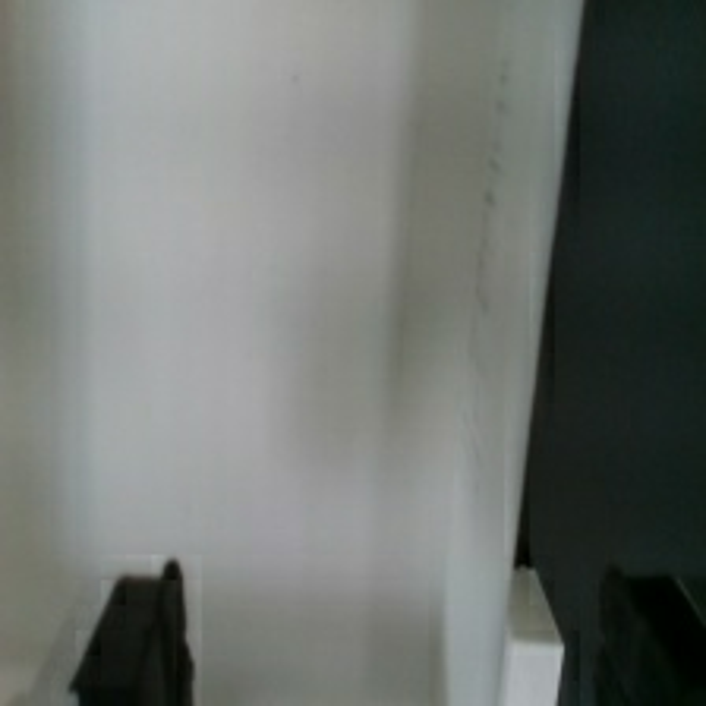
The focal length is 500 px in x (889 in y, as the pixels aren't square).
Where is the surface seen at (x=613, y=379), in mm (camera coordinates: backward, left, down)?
(-204, -104, 7)

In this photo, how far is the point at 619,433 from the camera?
209 mm

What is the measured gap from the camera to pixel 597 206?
0.628ft

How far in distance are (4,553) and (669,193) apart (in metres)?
0.278

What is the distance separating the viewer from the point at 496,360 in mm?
200

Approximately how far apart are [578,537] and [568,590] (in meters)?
0.015

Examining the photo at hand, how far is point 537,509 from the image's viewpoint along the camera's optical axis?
213 millimetres

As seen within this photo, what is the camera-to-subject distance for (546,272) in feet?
0.640

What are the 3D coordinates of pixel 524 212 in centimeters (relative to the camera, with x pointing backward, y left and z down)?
(-19.0, -6.4, -2.9)

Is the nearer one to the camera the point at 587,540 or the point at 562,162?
the point at 562,162

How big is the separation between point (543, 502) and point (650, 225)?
0.075 metres

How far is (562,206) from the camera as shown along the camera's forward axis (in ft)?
0.626

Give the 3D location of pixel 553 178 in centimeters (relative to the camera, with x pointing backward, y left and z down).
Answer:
(-18.9, -7.4, -3.6)

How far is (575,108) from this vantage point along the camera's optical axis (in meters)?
0.185

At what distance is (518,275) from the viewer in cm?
19.5

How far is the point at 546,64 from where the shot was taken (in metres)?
0.182

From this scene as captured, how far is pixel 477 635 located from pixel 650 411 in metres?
0.090

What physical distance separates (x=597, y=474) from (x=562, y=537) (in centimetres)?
2.1
